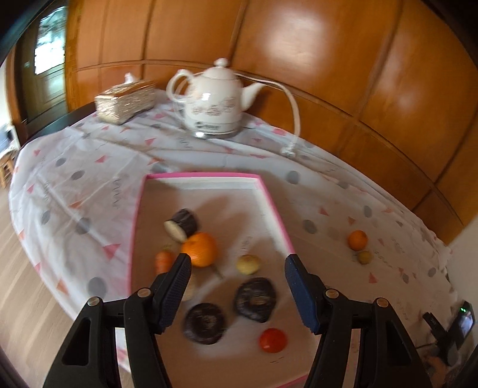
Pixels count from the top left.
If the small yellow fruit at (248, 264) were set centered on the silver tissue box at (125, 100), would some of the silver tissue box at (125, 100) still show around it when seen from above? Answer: yes
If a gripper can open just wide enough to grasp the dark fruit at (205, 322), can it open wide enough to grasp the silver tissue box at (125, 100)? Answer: no
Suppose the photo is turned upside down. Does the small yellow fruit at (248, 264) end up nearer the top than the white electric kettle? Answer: yes
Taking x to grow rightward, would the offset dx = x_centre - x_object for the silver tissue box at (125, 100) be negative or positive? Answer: positive
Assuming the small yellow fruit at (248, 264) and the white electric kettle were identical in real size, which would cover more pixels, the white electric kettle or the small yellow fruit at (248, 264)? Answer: the small yellow fruit
